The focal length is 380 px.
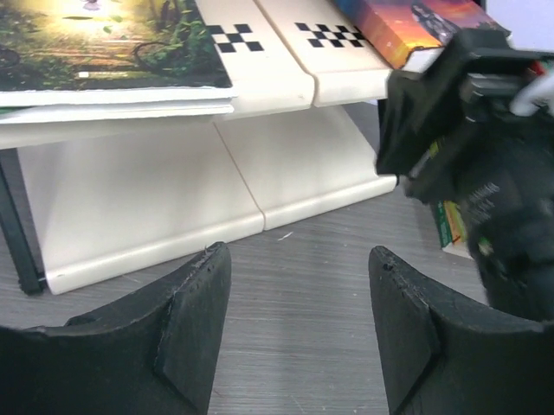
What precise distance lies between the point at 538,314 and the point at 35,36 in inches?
11.12

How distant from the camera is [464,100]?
14.3 cm

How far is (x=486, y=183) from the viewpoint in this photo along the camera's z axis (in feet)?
0.510

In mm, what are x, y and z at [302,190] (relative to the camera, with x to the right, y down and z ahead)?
(35, -23, 500)

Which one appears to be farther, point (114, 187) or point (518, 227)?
point (114, 187)

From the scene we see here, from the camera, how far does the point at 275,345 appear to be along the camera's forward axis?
1.316 ft

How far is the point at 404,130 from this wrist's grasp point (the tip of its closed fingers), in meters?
0.091

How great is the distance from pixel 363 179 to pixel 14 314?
17.14 inches

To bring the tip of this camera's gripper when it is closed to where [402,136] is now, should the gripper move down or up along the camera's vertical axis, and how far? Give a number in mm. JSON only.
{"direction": "up", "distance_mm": 56}

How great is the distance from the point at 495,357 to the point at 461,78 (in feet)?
0.423

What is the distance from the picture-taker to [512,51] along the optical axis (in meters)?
0.140

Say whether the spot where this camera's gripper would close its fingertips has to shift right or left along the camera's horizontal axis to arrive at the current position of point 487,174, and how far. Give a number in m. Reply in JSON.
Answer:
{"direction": "right", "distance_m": 0.083}

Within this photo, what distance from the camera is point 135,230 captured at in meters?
0.411

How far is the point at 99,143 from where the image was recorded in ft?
1.523

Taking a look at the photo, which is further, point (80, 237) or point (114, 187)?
point (114, 187)

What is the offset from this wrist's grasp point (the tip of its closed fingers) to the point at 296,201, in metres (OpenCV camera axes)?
(0.017, -0.027, 0.337)

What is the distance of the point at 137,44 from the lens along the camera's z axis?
0.239 m

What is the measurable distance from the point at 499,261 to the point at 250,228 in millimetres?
337

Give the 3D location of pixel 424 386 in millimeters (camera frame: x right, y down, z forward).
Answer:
(32, 39, 78)

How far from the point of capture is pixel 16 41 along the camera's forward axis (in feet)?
0.698

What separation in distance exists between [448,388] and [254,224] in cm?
39.6

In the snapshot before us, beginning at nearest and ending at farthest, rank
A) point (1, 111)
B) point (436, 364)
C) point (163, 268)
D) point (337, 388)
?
point (436, 364), point (1, 111), point (337, 388), point (163, 268)

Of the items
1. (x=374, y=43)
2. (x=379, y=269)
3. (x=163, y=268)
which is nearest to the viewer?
(x=379, y=269)

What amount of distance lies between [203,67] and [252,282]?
26.3cm

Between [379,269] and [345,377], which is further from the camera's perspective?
[345,377]

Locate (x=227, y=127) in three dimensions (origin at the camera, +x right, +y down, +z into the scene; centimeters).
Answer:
(-6.9, -11.2, 53.2)

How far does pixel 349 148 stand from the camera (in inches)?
22.51
